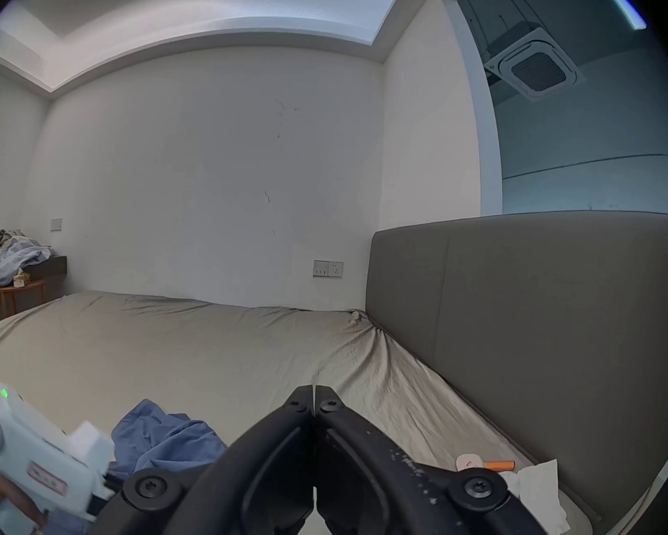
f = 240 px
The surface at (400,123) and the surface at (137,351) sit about 1606 mm from each other.
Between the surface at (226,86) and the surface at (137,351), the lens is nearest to the surface at (137,351).
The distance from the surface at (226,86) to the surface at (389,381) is 1847 mm.
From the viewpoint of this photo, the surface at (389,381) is 635 mm away.
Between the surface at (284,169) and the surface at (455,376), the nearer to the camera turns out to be the surface at (455,376).
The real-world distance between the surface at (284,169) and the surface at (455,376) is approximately 1305 mm.
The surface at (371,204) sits 1418 mm from the camera.
